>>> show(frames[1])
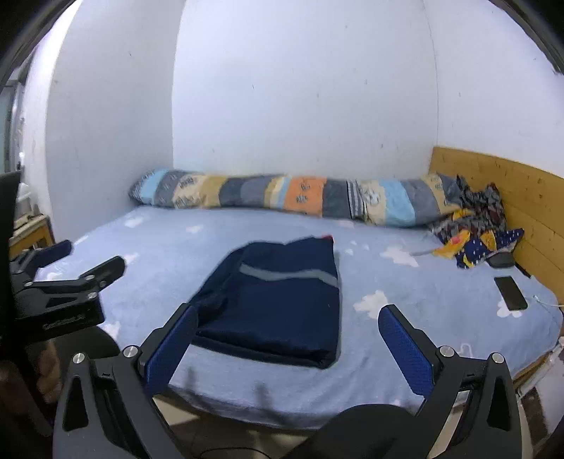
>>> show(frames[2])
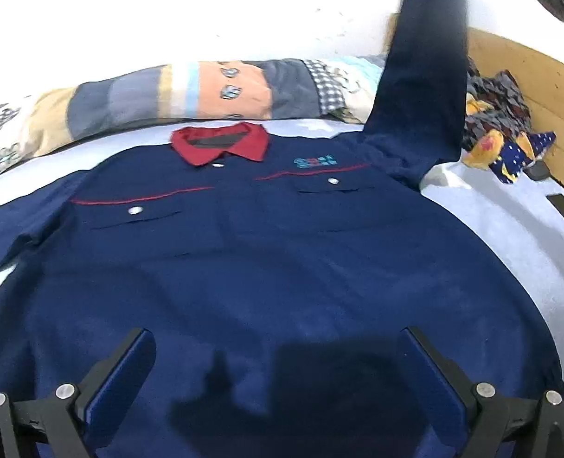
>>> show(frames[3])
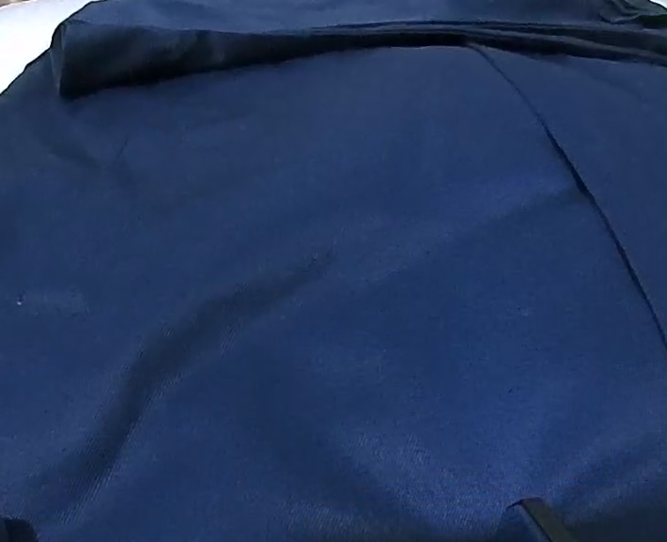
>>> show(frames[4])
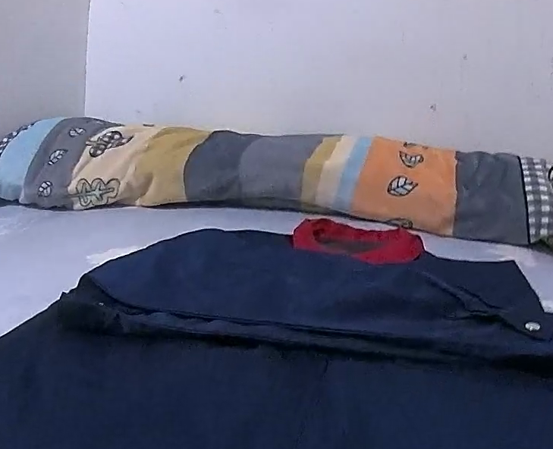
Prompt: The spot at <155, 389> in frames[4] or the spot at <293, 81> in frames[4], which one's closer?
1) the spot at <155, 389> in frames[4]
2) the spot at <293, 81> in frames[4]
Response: 1) the spot at <155, 389> in frames[4]

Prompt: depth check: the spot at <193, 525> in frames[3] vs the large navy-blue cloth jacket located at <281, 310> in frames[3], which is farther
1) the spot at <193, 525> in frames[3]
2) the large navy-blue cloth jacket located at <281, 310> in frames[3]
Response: 2) the large navy-blue cloth jacket located at <281, 310> in frames[3]

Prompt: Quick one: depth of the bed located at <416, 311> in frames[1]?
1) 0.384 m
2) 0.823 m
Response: 1) 0.384 m

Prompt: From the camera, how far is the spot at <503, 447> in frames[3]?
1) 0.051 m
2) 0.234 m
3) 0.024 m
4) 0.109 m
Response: 4) 0.109 m

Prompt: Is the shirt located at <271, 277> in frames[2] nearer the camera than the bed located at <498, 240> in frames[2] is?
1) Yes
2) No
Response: 1) Yes

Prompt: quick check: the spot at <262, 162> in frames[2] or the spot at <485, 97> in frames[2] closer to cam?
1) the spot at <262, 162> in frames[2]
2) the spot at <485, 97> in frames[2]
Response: 1) the spot at <262, 162> in frames[2]

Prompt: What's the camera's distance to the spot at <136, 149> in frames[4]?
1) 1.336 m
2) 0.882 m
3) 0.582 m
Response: 2) 0.882 m

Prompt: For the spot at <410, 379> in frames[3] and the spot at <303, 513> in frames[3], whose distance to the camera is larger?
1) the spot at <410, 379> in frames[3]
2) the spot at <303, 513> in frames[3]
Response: 1) the spot at <410, 379> in frames[3]

